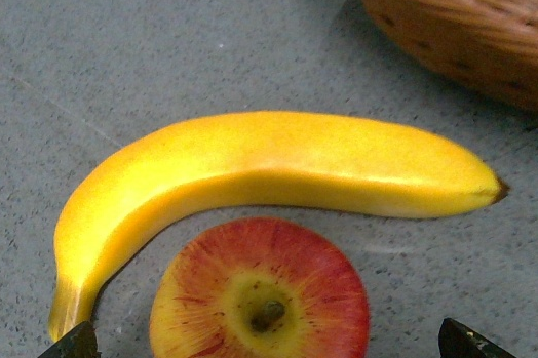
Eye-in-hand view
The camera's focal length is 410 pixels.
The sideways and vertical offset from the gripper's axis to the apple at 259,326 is 0.2 cm right and 1.0 cm down.
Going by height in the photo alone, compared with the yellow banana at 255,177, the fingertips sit lower.
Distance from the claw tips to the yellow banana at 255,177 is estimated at 8.2 cm.
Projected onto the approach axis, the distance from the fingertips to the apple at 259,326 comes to 1.1 cm.
